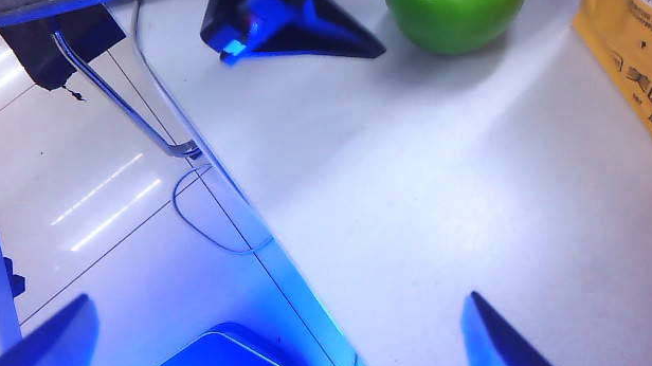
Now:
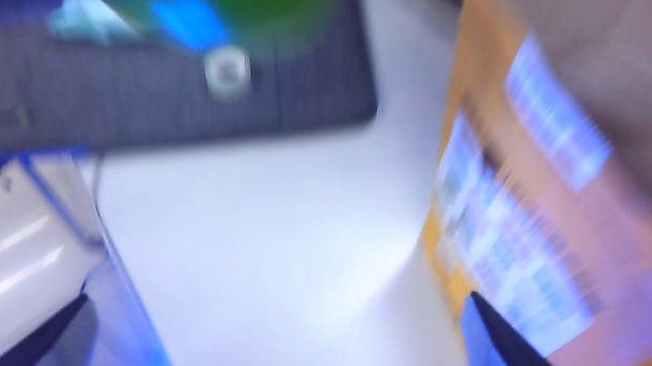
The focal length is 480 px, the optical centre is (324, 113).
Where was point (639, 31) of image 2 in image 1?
out of view
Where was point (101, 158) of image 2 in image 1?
[140, 4]
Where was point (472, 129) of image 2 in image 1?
out of view
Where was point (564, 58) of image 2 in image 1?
out of view
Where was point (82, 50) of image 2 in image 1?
out of view
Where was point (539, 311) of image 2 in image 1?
out of view
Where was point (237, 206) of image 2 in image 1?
hidden
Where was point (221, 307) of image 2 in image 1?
[313, 148]
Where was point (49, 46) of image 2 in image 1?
out of view
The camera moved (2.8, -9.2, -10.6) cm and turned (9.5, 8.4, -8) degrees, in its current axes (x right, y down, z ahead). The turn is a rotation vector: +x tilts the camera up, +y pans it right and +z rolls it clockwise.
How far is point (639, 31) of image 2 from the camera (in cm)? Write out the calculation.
Same point in image 1: out of view, so can't triangulate
Depth ≈ 23.7 cm
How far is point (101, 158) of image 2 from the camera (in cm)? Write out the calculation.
Same point in image 1: (140, 4)
Lens distortion: small
Without the rotation = (140, 4) rotated by (-9.5, -8.4, 8) degrees = (73, 50)
Shift in y = 50 - 158 = -108 px
Pixels from centre = 50 - 113 = -63 px
Depth = (focal length × move down - pixels from centre × move ahead) / shift = (480 × (-9.2) - (-63) × (-10.6)) / (-108) = (-4416 - 667.8) / (-108) = -5083.8 / (-108) = 47.1 cm
